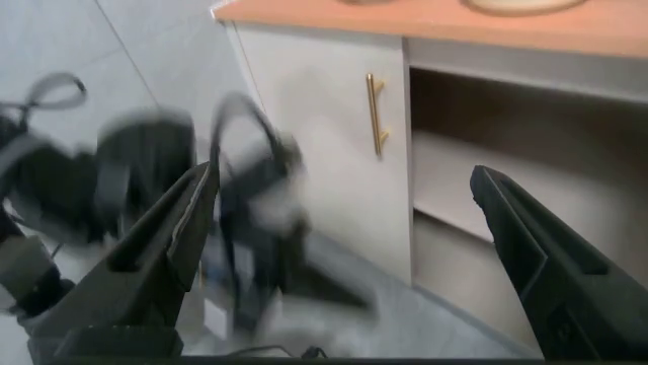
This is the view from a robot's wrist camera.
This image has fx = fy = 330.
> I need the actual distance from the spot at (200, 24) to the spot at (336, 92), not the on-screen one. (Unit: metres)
They're about 0.322 m apart.
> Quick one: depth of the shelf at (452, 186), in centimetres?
Approximately 68.5 cm.
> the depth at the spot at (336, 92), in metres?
Around 0.578 m.
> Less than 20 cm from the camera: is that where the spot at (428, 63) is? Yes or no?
no
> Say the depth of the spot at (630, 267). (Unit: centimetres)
Somewhere near 50.1 cm.
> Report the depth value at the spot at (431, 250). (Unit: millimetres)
About 894 mm from the camera.
